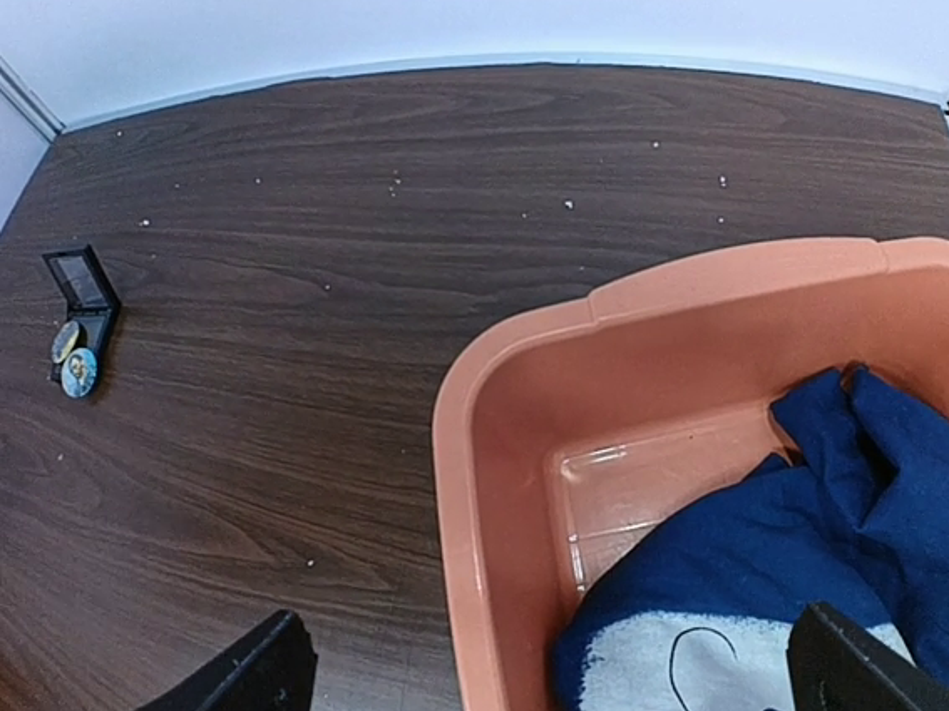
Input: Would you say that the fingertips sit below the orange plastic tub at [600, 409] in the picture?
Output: yes
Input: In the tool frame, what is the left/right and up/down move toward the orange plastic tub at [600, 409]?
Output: 2.6 cm right / 5.7 cm down
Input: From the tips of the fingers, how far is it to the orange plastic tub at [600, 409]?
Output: 19.7 cm
